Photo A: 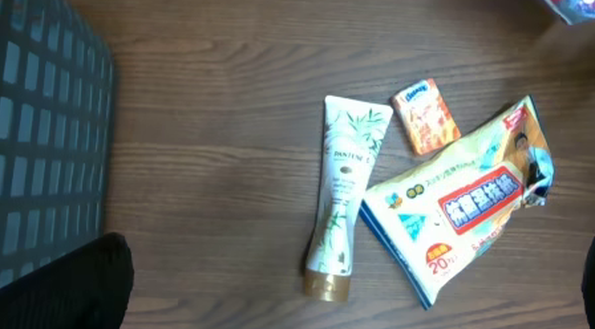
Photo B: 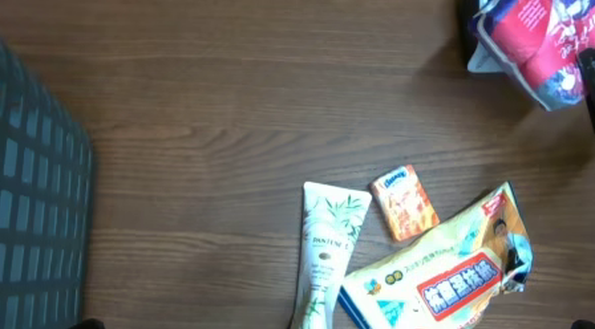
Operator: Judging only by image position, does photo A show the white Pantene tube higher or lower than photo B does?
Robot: higher
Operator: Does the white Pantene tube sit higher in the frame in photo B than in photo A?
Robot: no
